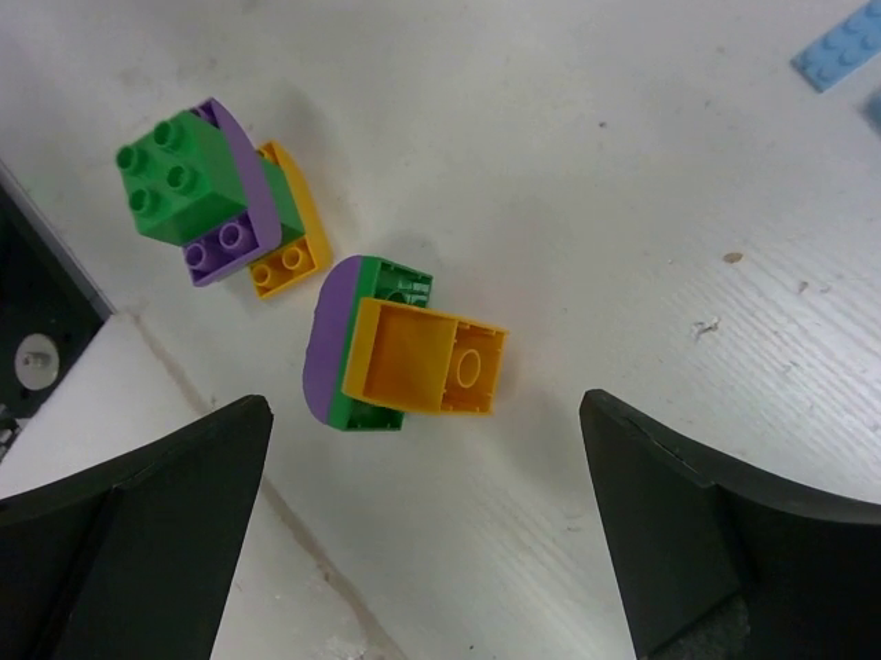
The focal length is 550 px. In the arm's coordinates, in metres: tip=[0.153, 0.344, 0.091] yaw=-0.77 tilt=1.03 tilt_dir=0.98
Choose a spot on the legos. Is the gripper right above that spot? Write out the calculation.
Legos: at (420, 360)
Where the gripper would land: (449, 403)
Offset right in the picture ≈ -0.009 m
Offset up in the picture ≈ 0.014 m
Picture right, in the arm's axes = (cos(yaw), sin(yaw)) = (cos(-0.77), sin(-0.77)) = (0.718, -0.696)
Picture up, in the arm's axes = (-sin(yaw), cos(yaw)) = (0.696, 0.718)
Move = offset right × picture right + offset up × picture up = -0.009 × (0.718, -0.696) + 0.014 × (0.696, 0.718) = (0.003, 0.016) m
New position = tip + move = (0.153, 0.344) + (0.003, 0.016) = (0.156, 0.360) m
Length of the move = √(0.003² + 0.016²) = 0.016 m
Lined up (within 0.02 m)? 0.016 < 0.02, so yes
